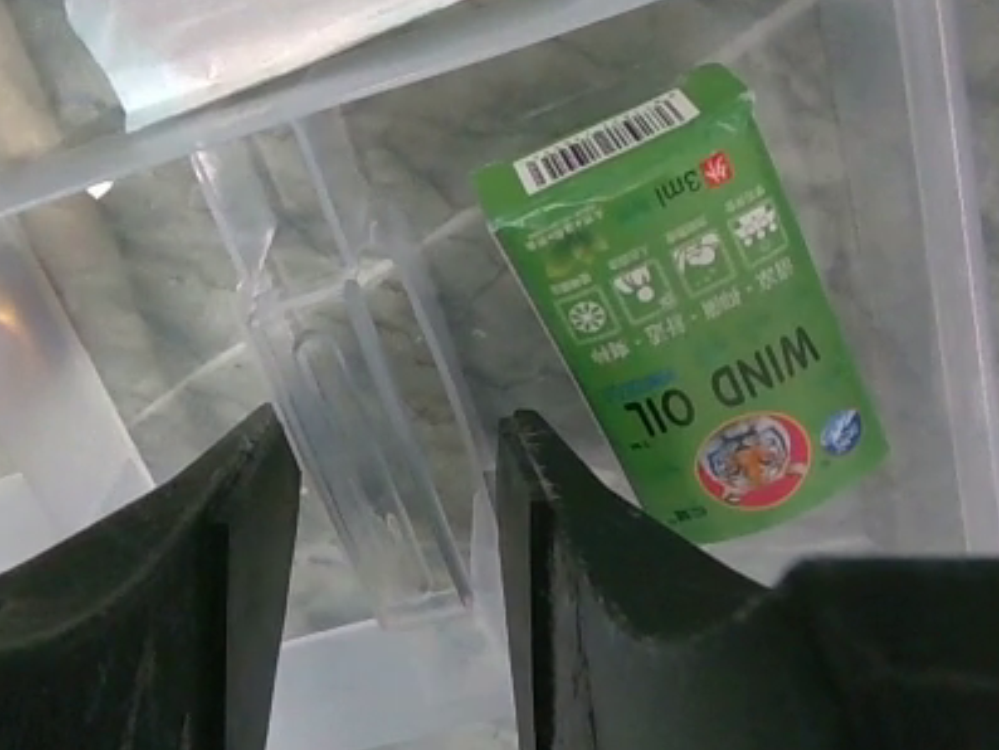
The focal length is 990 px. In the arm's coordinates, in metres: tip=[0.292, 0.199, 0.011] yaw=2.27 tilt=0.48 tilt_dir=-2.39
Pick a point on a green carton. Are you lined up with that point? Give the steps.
Green carton: at (650, 240)
Spot straight below the gripper: (416, 410)
Offset right in the image ≈ 0.028 m
Offset up in the image ≈ 0.035 m
Image right, in the arm's axes = (cos(yaw), sin(yaw)) = (cos(2.27), sin(2.27)) = (-0.644, 0.765)
Image up, in the arm's axes = (-sin(yaw), cos(yaw)) = (-0.765, -0.644)
Move = offset right * image right + offset up * image up = 0.028 * (-0.644, 0.765) + 0.035 * (-0.765, -0.644) = (-0.045, -0.001) m
Target = tip + move = (0.292, 0.199) + (-0.045, -0.001) = (0.247, 0.198) m
Length of the move = sqrt((-0.045)^2 + (-0.001)^2) = 0.045 m
Lined up (within 0.02 m)? 0.045 >= 0.02, so no
